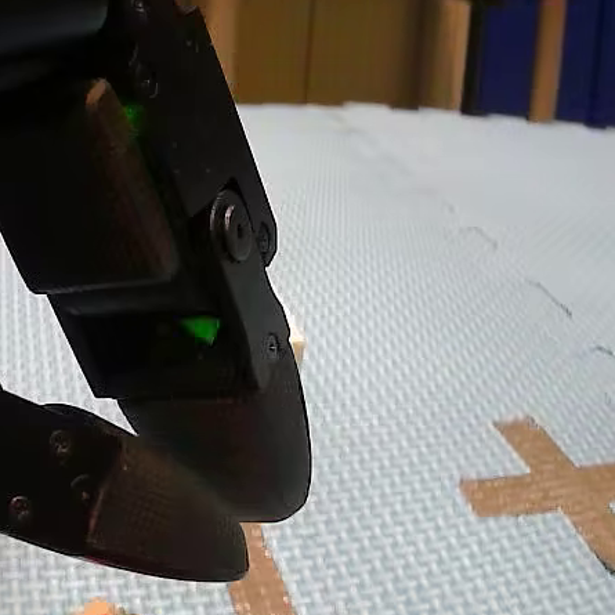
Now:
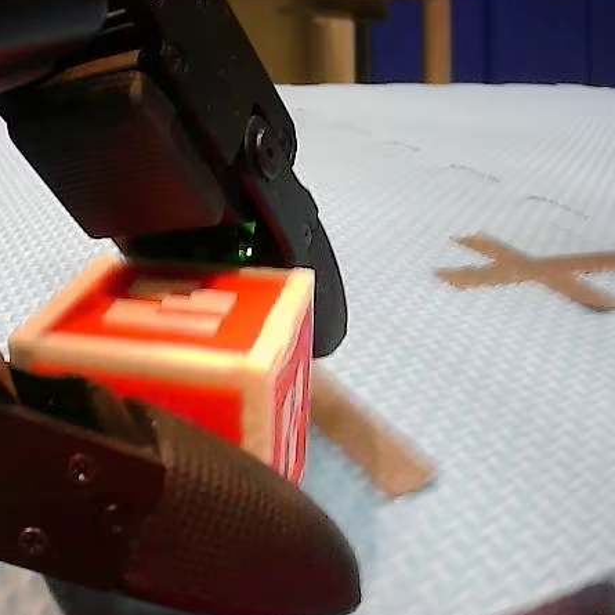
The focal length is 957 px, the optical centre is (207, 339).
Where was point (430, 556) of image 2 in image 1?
out of view
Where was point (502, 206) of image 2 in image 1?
[562, 366]
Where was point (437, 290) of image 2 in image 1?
[455, 520]
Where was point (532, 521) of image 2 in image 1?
out of view
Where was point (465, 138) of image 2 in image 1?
[550, 230]
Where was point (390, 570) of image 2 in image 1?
out of view
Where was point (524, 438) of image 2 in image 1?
out of view
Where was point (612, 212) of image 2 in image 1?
out of view
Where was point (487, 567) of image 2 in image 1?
out of view
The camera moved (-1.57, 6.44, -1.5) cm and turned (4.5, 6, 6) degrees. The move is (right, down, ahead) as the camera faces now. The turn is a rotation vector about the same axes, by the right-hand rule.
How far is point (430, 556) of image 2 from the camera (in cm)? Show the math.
Same point in image 1: out of view, so can't triangulate
Depth by eye ≈ 12.9 cm
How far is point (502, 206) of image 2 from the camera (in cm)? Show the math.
Same point in image 1: (562, 366)
Lens distortion: too large to triangulate
Depth by eye ≈ 29.8 cm
